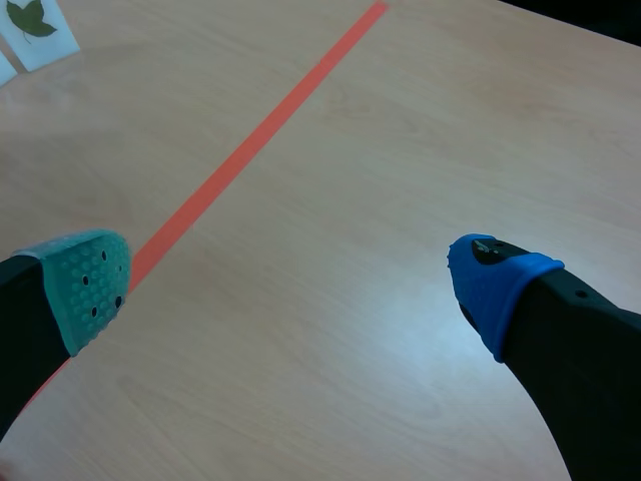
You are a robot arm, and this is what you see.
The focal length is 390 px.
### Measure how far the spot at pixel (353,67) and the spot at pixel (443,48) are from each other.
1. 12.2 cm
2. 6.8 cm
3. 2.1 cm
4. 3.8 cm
1

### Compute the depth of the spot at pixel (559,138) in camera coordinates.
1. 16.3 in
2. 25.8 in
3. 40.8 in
1

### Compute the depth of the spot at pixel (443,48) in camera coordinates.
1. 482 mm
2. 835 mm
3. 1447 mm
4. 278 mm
1

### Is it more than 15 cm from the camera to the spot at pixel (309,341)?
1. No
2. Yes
2

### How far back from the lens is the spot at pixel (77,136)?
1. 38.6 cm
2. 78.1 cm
1

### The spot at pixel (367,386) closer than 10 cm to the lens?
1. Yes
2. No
2

